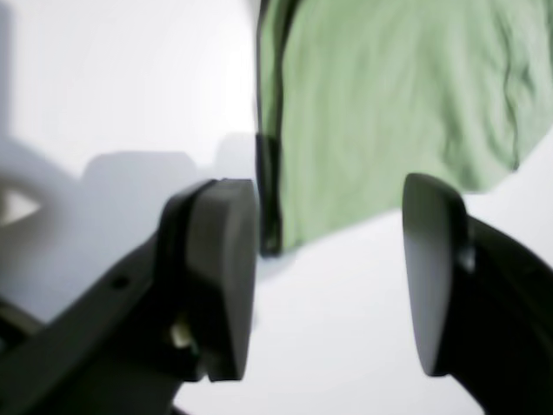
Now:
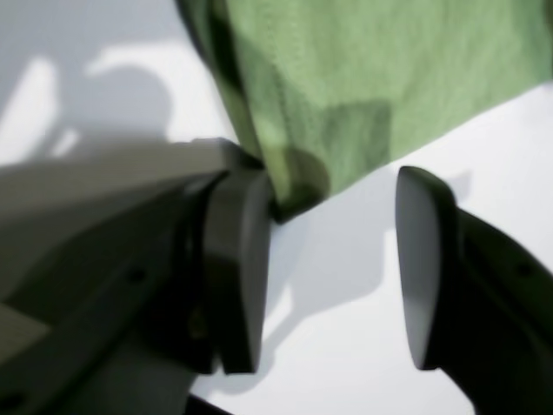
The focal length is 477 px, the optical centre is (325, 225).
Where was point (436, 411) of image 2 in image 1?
out of view
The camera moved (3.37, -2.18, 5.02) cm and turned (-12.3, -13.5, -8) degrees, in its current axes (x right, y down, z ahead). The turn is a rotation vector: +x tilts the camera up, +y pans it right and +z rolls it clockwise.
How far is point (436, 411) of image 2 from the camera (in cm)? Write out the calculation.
Match in image 1: out of view, so can't triangulate
Estimated depth ≈ 23.6 cm
